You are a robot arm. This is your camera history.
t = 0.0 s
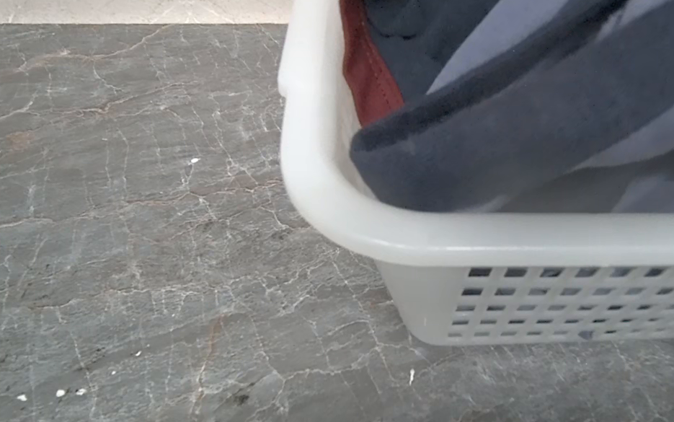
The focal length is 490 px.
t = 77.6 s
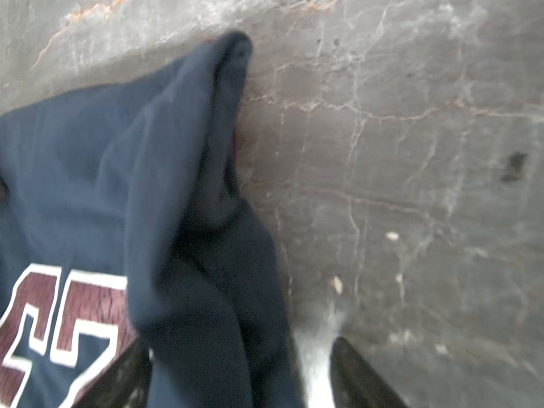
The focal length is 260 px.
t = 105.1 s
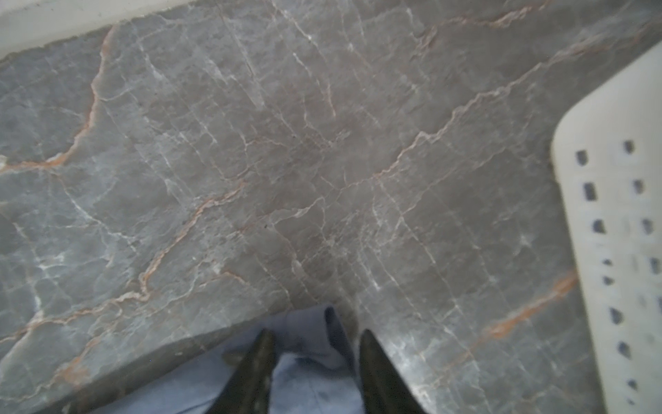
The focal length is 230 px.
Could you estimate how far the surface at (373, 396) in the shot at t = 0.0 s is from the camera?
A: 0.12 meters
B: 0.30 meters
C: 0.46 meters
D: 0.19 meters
D: 0.19 meters
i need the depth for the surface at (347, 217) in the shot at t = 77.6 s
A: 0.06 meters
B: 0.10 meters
B: 0.10 meters
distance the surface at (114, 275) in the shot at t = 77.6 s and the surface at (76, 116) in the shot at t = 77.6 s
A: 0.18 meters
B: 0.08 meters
B: 0.08 meters
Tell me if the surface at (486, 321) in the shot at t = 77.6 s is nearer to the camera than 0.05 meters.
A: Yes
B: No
B: No
